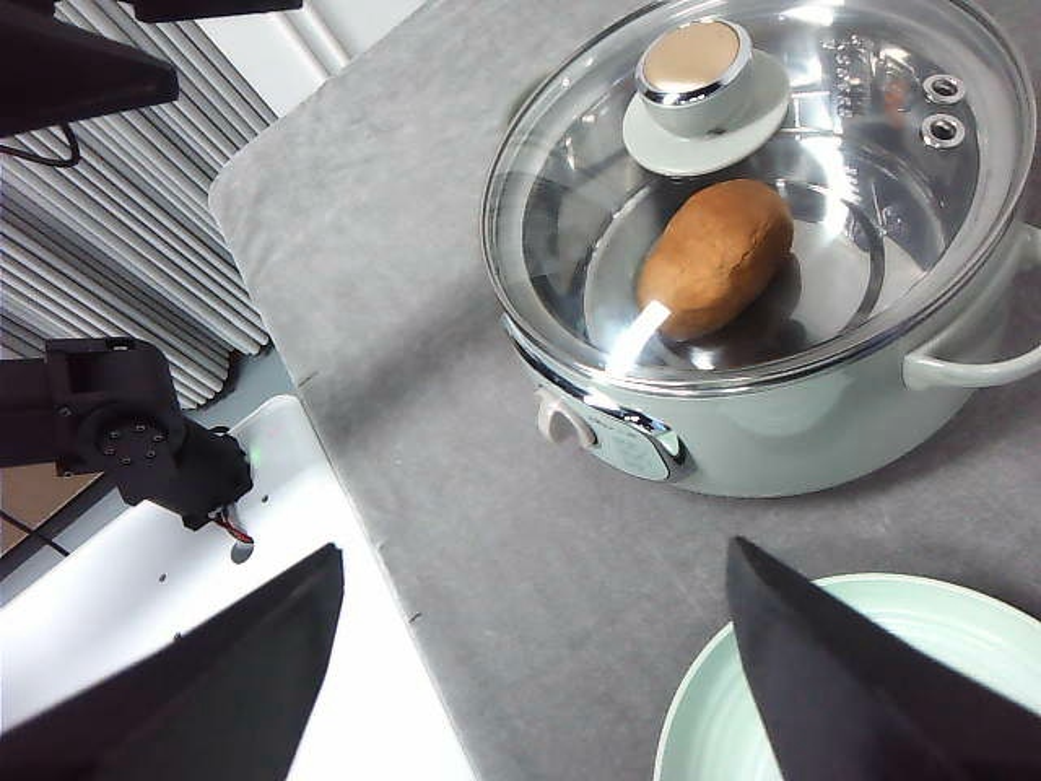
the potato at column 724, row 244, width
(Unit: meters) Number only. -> 0.078
